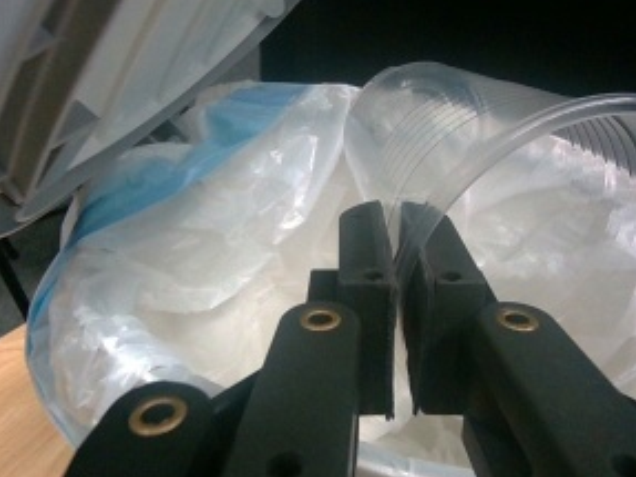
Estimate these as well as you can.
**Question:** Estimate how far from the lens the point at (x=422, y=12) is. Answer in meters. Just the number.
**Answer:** 0.74

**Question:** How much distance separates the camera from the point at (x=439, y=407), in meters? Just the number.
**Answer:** 0.08

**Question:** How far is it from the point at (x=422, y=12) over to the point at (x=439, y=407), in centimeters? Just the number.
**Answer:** 77

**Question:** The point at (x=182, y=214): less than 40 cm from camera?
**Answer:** Yep.

